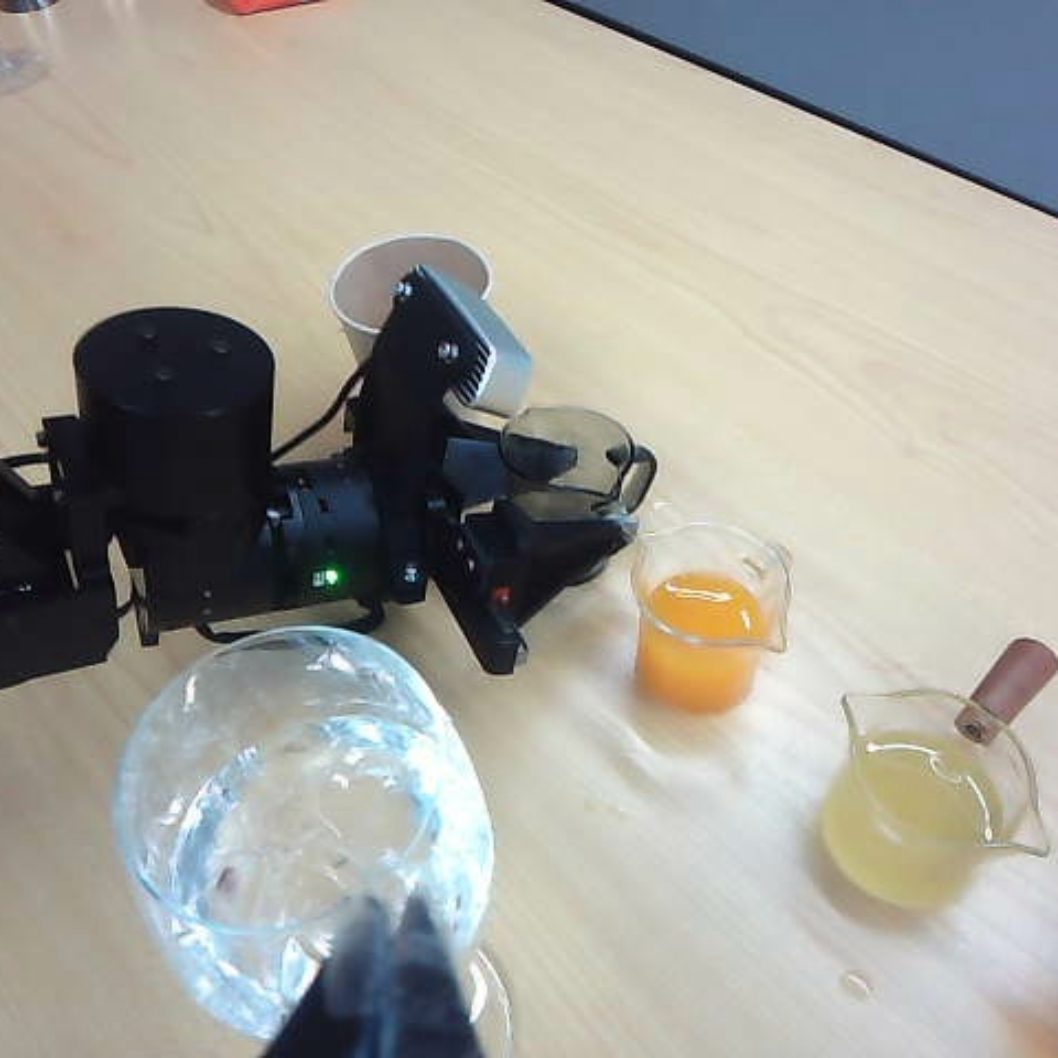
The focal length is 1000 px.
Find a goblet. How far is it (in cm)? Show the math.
Position in the image: (300, 851)
Edge pixels: (128, 867), (490, 832)
Apparent span = √((490 − 128)² + (867 − 832)²) = 364 px
Actual span ≈ 7.7 cm
Depth = focal length × actual span / apparent span = 1000 × 7.7 / 364 = 21.2 cm
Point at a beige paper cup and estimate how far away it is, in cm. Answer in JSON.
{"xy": [364, 296], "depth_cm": 47.7}
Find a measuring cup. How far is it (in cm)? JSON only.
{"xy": [574, 461], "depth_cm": 43.6}
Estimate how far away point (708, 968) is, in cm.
35.4
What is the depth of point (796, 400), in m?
0.53
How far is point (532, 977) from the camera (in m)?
0.35
